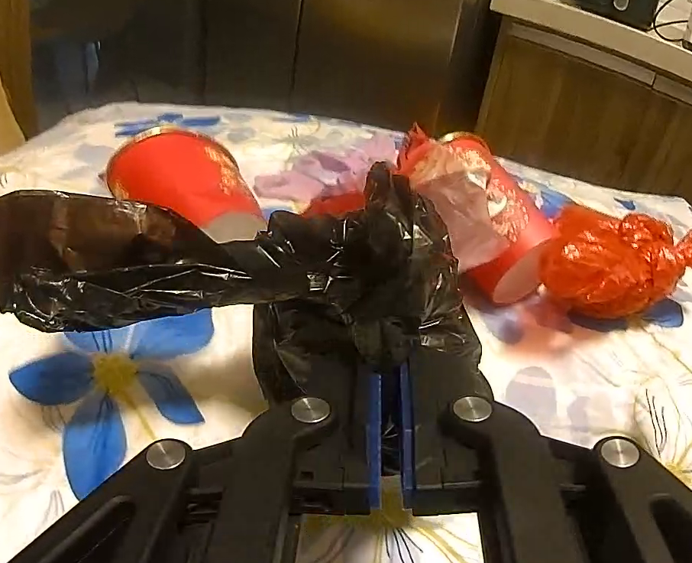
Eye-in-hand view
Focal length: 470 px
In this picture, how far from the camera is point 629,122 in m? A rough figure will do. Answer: It's roughly 0.72 meters from the lens.
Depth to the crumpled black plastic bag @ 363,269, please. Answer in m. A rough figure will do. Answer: Looks like 0.11 meters.
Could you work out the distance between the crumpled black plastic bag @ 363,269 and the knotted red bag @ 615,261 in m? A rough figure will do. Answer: Looks like 0.18 meters.
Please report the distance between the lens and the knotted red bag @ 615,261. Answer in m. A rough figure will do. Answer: Looks like 0.22 meters.
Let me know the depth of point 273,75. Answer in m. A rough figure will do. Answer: Approximately 1.00 meters.
